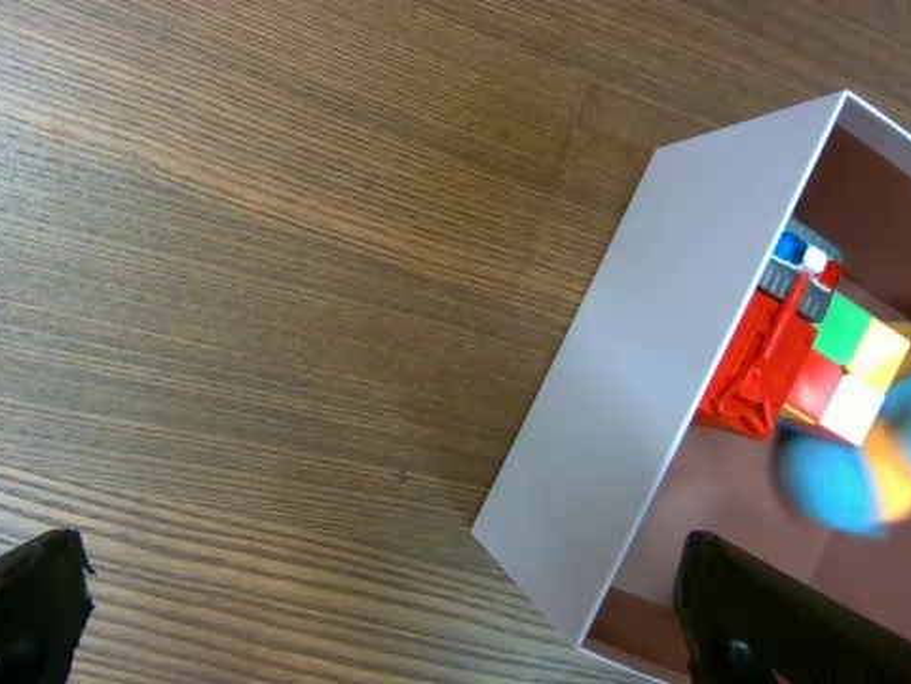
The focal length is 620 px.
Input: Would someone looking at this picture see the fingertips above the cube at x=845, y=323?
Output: No.
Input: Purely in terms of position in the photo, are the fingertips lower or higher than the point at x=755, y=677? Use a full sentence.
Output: In the photo, the fingertips appear higher than the point at x=755, y=677.
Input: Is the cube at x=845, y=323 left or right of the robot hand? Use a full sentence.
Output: With respect to the fingers, the cube at x=845, y=323 is located on the right.
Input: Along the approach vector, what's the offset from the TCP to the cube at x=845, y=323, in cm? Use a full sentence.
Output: To be level with the cube at x=845, y=323, the gripper must still advance 14.9 centimeters.
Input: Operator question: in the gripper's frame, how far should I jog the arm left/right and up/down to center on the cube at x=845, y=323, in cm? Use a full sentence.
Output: The sideways and vertical offset from the gripper's axis to the cube at x=845, y=323 is 18.2 centimeters to the right and 2.7 centimeters down.
